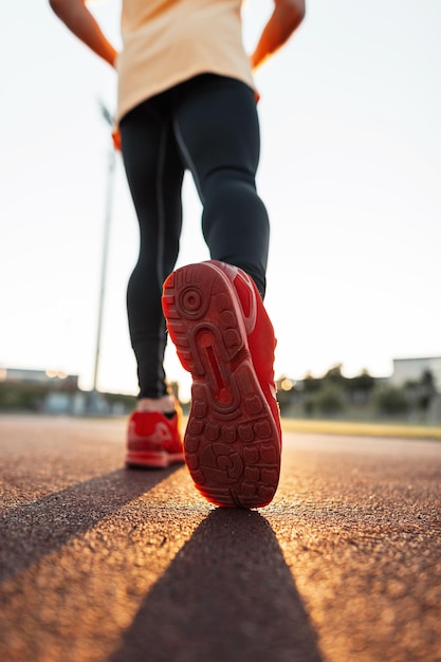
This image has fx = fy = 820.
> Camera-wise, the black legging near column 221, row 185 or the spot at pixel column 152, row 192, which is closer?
the black legging near column 221, row 185
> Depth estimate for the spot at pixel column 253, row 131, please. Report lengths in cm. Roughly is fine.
approx. 185 centimeters
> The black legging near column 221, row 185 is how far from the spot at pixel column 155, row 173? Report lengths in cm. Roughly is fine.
approx. 39 centimeters
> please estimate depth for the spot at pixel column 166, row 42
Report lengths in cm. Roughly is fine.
approx. 194 centimeters
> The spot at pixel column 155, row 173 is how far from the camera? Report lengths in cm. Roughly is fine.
approx. 212 centimeters
